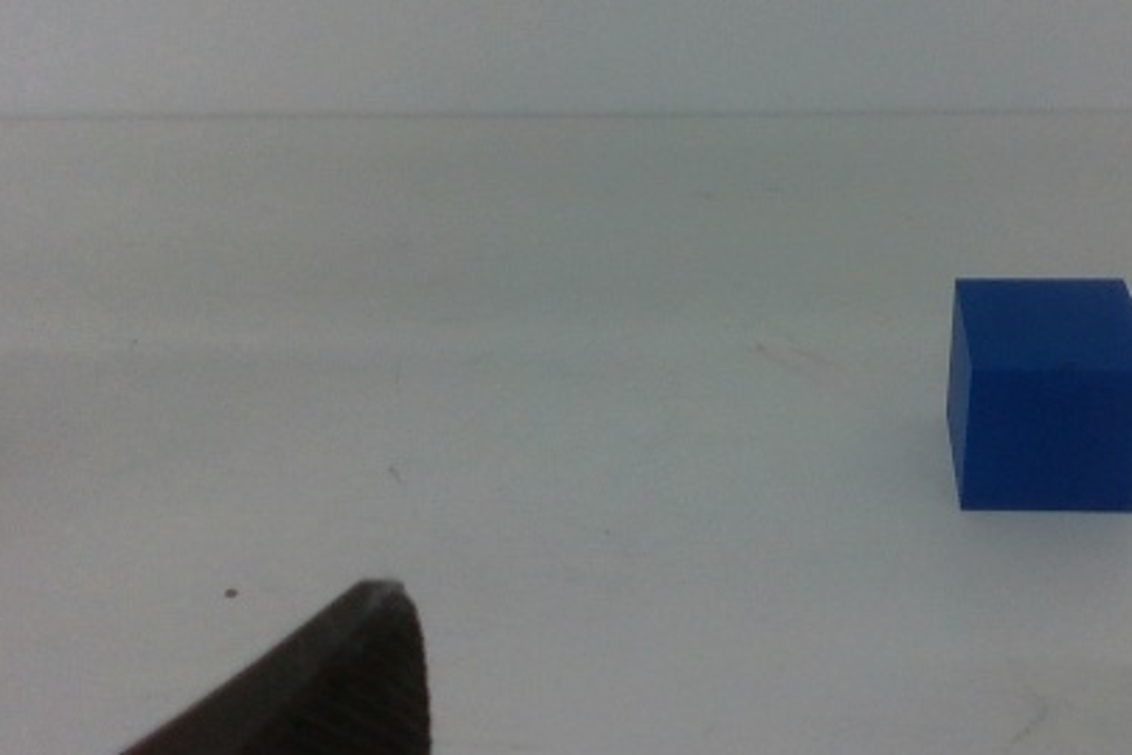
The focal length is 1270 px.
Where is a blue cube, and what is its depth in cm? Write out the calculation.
Position in the image: (1054, 360)
Edges: (1053, 282), (1053, 509)
Span in pixels = 509 - 282 = 227 px
Physical span ≈ 6.9 cm
Distance = focal length * physical span / span in pixels = 1270 * 6.9 / 227 = 38.6 cm
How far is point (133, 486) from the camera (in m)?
0.40
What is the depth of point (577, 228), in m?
0.54
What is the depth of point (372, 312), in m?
0.48
